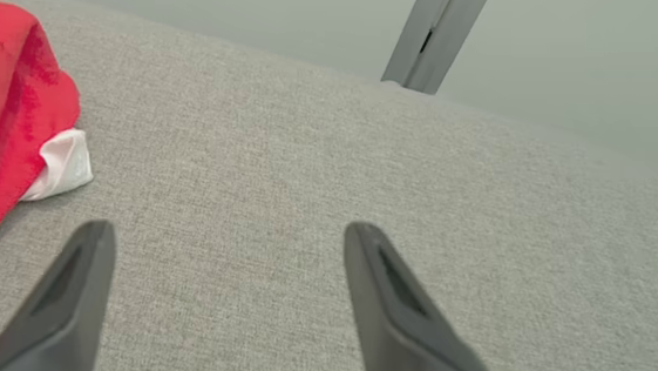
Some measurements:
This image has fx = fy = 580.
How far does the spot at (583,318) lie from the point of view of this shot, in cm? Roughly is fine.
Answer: 29
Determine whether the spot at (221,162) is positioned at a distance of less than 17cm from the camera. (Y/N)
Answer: N
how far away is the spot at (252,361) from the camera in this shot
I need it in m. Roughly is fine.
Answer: 0.21
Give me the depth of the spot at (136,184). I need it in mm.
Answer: 255
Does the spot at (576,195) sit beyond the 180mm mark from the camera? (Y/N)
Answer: Y
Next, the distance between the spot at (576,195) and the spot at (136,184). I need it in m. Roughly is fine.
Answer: 0.27
